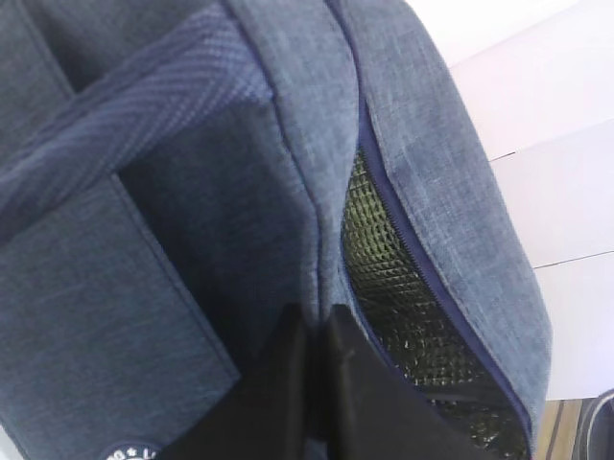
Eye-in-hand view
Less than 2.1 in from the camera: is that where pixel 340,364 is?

No.

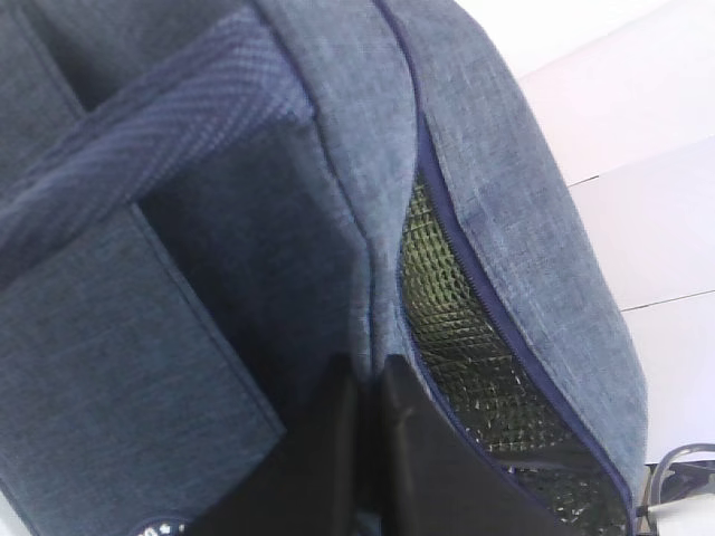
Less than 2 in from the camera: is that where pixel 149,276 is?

No.

